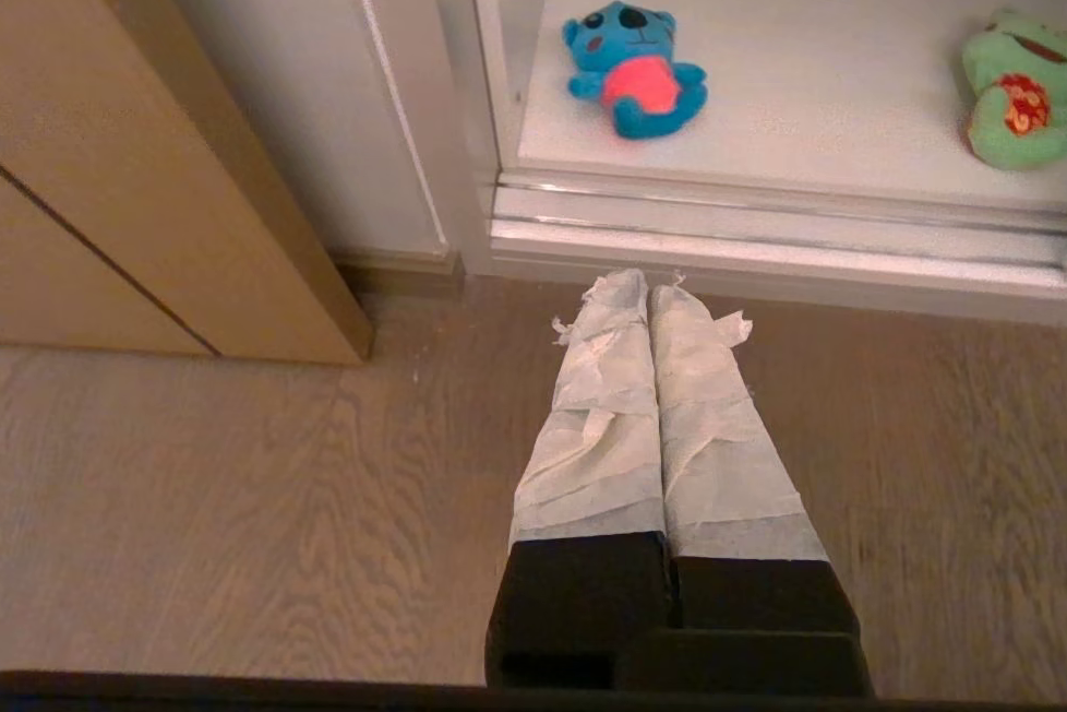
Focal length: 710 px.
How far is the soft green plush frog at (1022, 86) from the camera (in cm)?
79.7
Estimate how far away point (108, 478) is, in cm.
73.0
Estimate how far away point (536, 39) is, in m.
0.86
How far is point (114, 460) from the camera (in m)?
0.74
